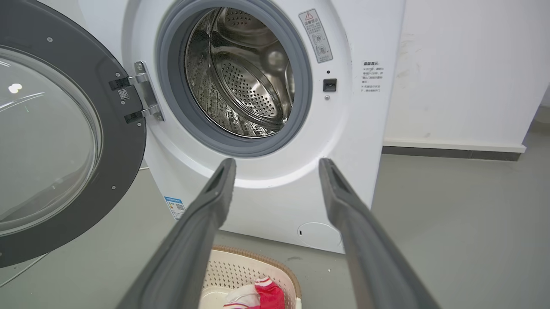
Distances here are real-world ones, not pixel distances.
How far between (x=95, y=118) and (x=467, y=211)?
1.05 m

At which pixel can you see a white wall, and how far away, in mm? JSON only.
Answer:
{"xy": [463, 64], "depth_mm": 742}

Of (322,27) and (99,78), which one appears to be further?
(99,78)

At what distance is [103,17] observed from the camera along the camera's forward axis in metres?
0.41

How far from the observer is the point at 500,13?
25.13 inches

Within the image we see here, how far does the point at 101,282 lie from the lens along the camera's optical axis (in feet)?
1.99

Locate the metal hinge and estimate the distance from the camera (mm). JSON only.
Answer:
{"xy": [143, 96], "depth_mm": 484}

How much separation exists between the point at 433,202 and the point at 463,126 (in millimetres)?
375

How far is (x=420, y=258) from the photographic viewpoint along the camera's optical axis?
57.0cm

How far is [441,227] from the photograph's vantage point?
0.64m

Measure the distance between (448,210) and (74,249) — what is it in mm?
1291

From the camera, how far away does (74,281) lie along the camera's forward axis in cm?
61.1

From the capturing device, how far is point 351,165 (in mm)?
420

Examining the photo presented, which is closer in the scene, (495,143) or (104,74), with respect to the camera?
(104,74)

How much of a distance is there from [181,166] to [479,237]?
876 millimetres

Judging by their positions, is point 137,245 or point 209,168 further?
point 137,245

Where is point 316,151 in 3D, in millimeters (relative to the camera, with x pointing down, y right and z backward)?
(-1, 91, -447)

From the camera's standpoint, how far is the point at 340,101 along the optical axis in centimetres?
37.9

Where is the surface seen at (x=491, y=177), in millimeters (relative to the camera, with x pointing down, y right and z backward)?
(101, 841, -780)
